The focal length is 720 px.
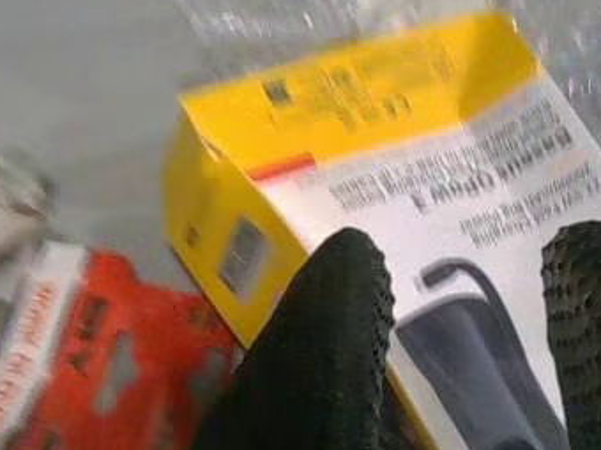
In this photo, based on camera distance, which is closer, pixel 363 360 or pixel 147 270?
pixel 363 360

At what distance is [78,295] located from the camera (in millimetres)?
198

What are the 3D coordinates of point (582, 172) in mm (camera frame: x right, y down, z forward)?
(81, -15, 198)

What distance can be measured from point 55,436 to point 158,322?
37 mm

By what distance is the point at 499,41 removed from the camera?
0.213 meters

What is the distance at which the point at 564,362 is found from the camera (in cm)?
8.5

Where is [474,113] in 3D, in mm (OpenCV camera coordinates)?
(54, -34, 217)

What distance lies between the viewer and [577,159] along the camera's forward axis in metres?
0.199

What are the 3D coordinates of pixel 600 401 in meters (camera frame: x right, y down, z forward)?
(0.031, 0.018, 0.071)

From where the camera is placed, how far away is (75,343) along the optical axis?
192 millimetres

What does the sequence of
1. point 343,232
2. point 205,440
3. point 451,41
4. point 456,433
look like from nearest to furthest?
point 205,440
point 343,232
point 456,433
point 451,41

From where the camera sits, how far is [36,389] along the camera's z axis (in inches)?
7.20

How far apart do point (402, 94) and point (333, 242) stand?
4.89 inches

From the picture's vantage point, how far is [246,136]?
19.8cm

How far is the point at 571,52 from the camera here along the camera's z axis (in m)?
0.238

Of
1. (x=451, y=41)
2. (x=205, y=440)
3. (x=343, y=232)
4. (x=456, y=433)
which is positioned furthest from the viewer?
(x=451, y=41)

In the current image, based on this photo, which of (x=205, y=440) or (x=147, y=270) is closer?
(x=205, y=440)

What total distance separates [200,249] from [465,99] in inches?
3.62

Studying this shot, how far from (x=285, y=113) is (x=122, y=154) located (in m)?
0.079

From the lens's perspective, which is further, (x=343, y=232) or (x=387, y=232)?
(x=387, y=232)

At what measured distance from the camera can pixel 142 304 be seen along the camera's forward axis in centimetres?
20.1

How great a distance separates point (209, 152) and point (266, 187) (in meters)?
0.019

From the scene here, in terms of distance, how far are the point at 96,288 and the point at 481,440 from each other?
0.353 ft
